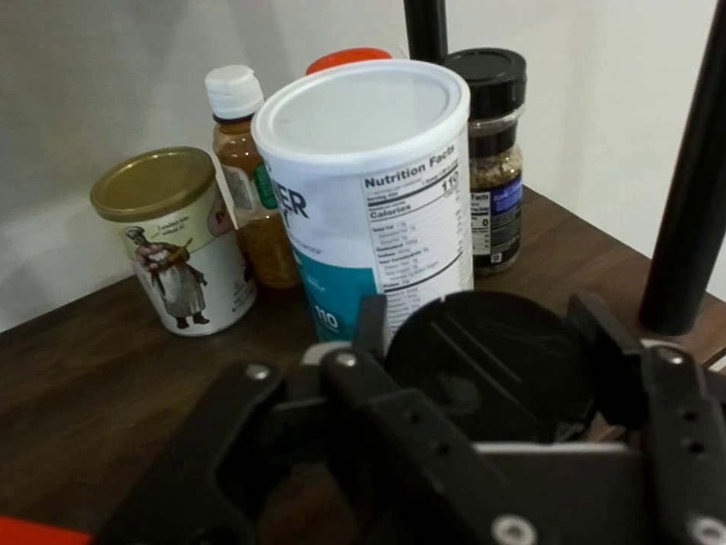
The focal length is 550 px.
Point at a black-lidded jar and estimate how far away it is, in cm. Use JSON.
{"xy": [487, 378], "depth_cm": 14.4}
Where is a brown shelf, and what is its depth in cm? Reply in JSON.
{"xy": [83, 394], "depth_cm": 33.9}
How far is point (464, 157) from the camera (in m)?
0.26
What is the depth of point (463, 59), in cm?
31.0
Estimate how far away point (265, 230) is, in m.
0.35
